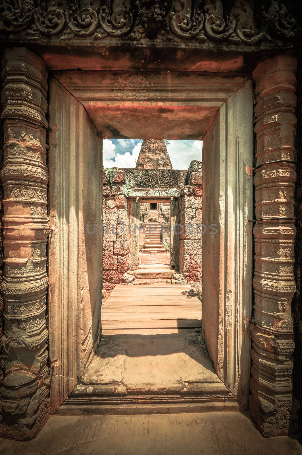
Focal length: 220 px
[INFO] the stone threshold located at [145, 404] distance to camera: 5 feet
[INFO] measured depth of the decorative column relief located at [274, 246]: 5 feet
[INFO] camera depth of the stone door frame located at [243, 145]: 5 feet
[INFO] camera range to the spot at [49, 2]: 5 feet
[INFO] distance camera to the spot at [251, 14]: 5 feet
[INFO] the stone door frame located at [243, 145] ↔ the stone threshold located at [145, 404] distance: 7 feet
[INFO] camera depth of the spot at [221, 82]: 5 feet
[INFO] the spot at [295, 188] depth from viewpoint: 5 feet
